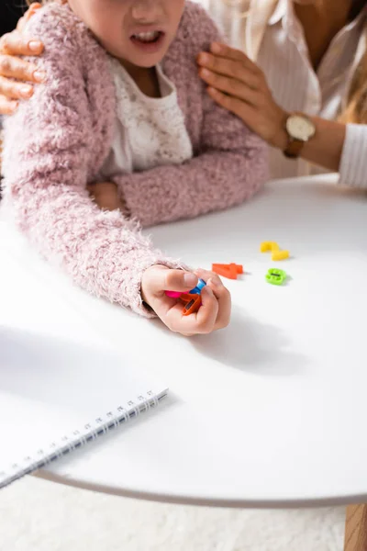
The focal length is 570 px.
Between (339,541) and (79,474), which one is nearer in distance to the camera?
(79,474)

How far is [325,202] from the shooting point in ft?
2.92

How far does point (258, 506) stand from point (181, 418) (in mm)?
95

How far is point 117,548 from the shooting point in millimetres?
934

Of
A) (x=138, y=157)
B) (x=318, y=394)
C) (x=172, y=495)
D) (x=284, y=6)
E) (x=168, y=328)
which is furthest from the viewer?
(x=284, y=6)

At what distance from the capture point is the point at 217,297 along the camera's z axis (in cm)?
55

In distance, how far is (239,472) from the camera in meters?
0.40

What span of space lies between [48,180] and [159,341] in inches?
11.7

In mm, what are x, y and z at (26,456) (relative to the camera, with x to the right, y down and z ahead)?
(-109, 126, 396)

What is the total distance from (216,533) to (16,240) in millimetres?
596

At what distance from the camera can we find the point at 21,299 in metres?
0.61

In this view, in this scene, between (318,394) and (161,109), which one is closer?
(318,394)

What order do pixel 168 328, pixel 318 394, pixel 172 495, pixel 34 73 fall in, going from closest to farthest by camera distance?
1. pixel 172 495
2. pixel 318 394
3. pixel 168 328
4. pixel 34 73

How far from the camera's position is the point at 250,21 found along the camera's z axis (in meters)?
1.12

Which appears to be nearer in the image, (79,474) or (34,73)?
(79,474)

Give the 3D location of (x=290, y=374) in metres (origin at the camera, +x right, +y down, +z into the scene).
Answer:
(0.09, 0.09, 0.50)

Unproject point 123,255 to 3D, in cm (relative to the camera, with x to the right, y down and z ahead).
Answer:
(-6, -2, 61)

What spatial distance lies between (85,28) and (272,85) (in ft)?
1.72

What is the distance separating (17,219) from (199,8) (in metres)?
0.46

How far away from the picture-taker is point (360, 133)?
0.94 metres

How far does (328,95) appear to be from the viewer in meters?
1.26

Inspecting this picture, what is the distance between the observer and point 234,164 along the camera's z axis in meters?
0.88

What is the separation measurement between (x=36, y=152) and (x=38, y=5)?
26 centimetres
